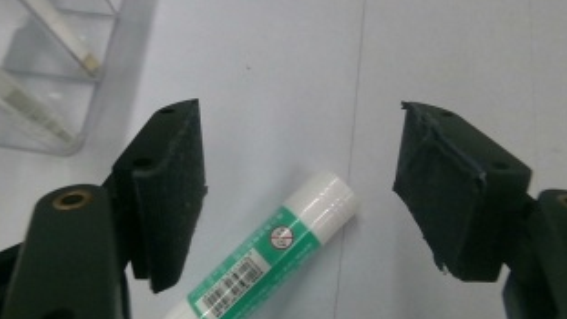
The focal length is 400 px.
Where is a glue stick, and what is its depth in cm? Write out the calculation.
Pixel: (314, 212)
Edges: (241, 245), (279, 285)
Apparent size = √((279 − 241)² + (285 − 245)²) = 55 px
Actual size ≈ 2.3 cm
Depth = focal length × actual size / apparent size = 400 × 2.3 / 55 = 16.7 cm
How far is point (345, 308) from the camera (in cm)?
18.0
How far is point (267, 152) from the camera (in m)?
0.201
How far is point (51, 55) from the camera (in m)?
0.175
